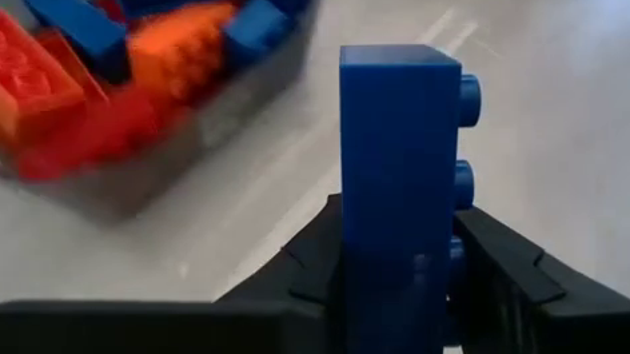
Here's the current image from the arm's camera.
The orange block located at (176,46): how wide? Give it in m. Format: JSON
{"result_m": 0.04}
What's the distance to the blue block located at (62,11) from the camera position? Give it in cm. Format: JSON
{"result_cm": 22}
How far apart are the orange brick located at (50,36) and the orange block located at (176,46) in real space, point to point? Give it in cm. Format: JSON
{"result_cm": 7}
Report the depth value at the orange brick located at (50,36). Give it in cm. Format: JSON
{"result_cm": 22}
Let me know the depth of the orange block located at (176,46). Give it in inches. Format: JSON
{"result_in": 8}
